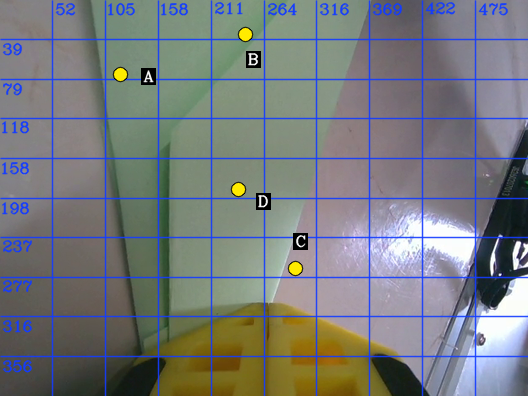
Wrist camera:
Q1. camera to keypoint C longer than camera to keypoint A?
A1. yep

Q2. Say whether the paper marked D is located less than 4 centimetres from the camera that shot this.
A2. nope

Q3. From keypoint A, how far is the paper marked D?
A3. Straight line: 3.6 centimetres.

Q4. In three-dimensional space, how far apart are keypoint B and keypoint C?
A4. I'd say 6.9 centimetres.

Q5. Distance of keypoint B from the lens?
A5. It's 8.2 centimetres away.

